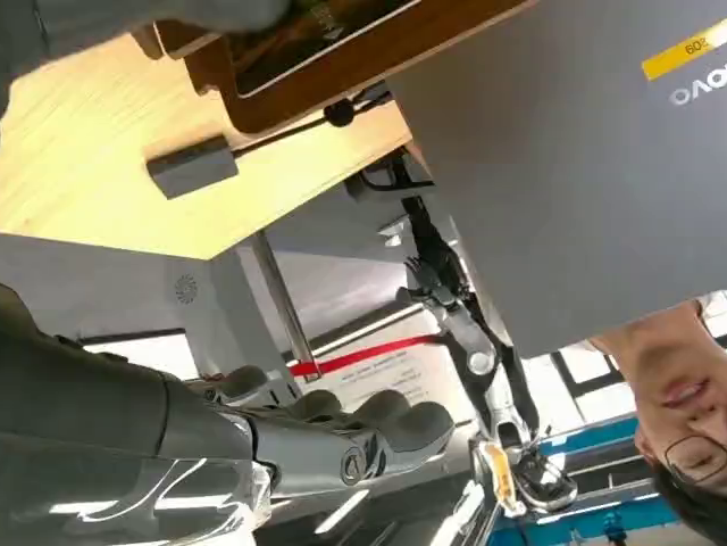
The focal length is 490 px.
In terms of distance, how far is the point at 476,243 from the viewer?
1.177ft

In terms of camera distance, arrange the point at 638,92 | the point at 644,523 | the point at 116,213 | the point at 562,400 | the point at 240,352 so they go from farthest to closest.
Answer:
the point at 562,400, the point at 644,523, the point at 240,352, the point at 116,213, the point at 638,92

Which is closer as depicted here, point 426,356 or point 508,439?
point 508,439

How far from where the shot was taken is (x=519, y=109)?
342 millimetres

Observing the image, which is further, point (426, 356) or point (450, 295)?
point (426, 356)

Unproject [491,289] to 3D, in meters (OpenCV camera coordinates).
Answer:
(0.090, 0.012, 0.358)

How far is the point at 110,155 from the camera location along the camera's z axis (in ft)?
1.187

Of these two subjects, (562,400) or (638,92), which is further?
(562,400)

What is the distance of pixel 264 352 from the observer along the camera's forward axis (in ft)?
4.782

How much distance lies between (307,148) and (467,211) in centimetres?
19.3

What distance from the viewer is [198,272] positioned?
4.787 ft

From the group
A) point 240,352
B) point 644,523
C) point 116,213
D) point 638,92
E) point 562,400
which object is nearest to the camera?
point 638,92

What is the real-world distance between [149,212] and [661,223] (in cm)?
42.3

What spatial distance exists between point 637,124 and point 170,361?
3.732 metres

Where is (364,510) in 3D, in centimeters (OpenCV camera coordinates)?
(-0.2, 261.3, 538.7)

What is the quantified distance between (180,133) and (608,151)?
12.05 inches

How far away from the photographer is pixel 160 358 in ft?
11.591

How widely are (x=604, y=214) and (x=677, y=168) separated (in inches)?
1.89

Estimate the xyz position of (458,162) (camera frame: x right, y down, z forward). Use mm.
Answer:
(66, -78, 356)

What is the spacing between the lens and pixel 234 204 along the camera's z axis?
1.728ft

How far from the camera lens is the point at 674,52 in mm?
316

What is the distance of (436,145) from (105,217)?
1.003 ft

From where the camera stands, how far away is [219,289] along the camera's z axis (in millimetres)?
1450
